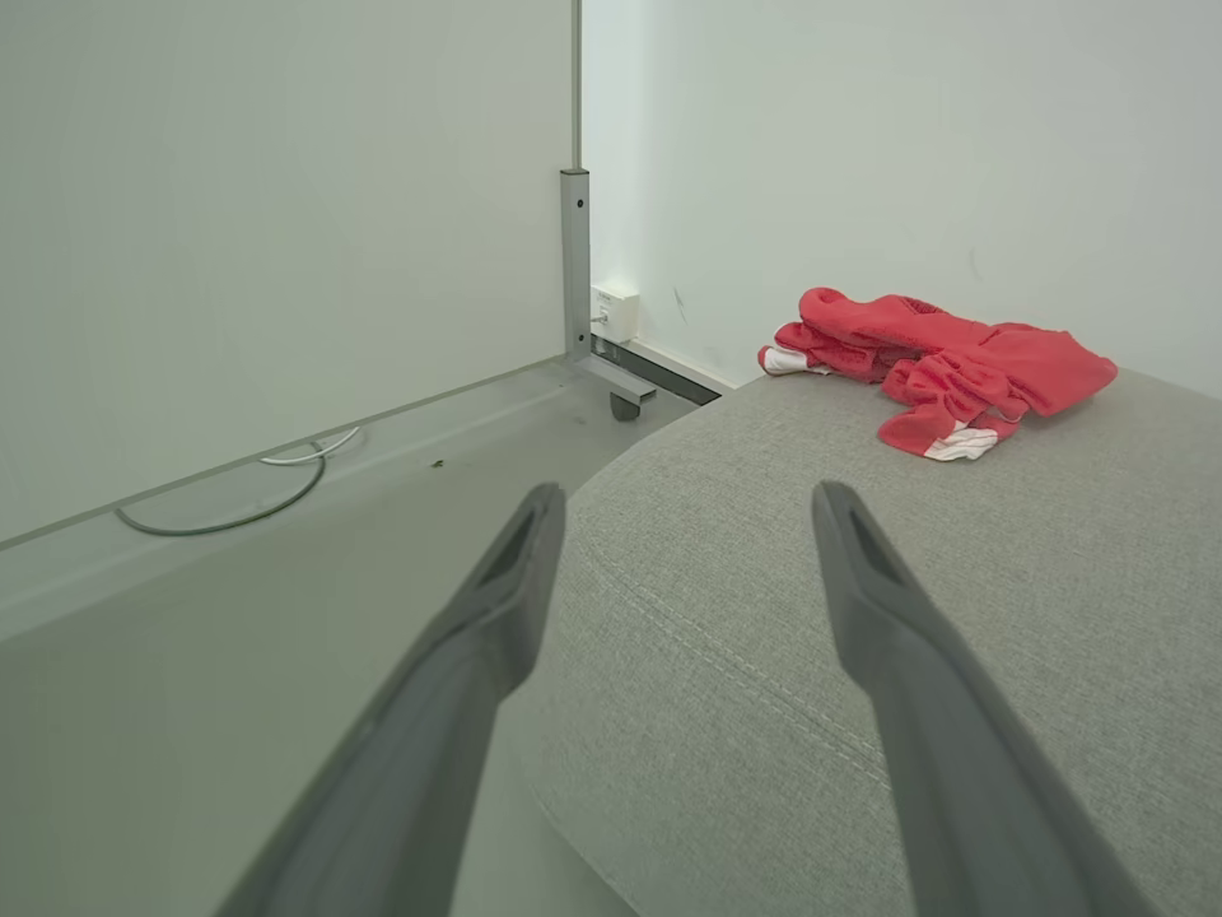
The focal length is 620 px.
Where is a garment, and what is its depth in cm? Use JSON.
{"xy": [971, 373], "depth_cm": 37.9}
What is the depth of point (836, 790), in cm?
24.8
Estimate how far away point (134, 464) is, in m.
0.653
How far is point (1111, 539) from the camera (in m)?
0.306
